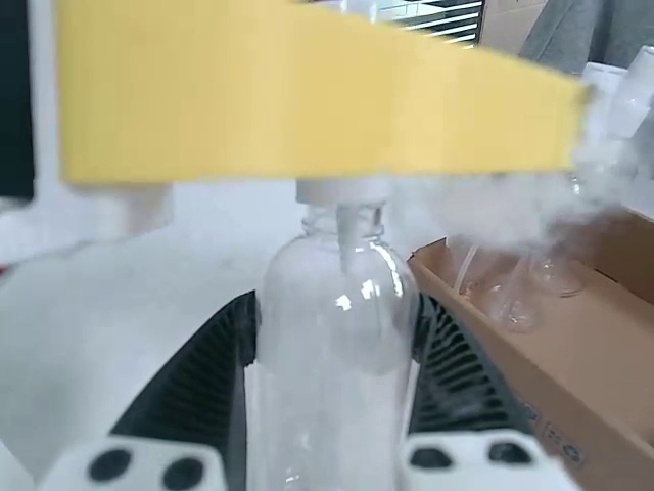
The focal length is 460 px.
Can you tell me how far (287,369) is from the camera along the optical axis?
128 millimetres

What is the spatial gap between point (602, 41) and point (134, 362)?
0.48m

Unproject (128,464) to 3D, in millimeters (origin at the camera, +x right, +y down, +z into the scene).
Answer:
(-32, 34, 71)

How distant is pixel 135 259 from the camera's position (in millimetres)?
334

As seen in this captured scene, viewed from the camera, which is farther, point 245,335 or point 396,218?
point 396,218

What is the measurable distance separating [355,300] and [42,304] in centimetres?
26.0

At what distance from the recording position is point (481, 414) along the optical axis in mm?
87

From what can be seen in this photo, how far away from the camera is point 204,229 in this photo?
367mm

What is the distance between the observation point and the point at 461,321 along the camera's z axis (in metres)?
0.12

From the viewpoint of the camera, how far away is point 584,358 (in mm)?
271

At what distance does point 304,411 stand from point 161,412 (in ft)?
0.18

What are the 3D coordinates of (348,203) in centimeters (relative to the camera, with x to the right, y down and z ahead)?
(0.3, -1.1, 11.6)

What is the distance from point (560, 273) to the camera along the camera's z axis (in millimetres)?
319

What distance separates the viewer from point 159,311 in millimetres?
293

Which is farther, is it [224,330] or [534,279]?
[534,279]

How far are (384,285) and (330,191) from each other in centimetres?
3.0

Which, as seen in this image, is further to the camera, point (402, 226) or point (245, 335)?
point (402, 226)
